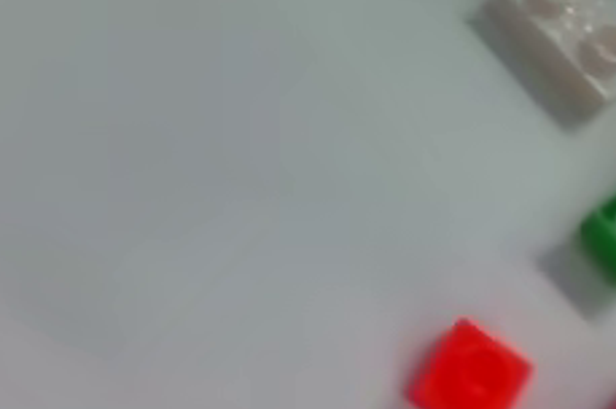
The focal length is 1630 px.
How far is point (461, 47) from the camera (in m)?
0.32
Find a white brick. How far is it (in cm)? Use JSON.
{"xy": [568, 33], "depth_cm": 31.8}
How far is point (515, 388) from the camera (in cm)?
28.3
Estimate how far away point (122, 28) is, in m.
0.31
